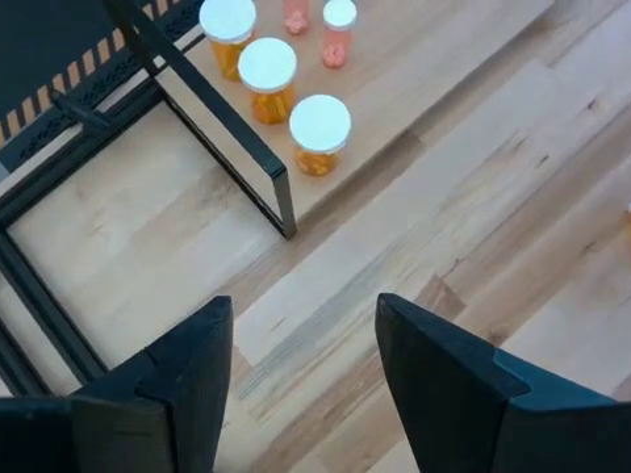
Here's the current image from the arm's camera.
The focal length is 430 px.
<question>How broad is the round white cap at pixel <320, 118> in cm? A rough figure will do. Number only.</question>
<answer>5</answer>
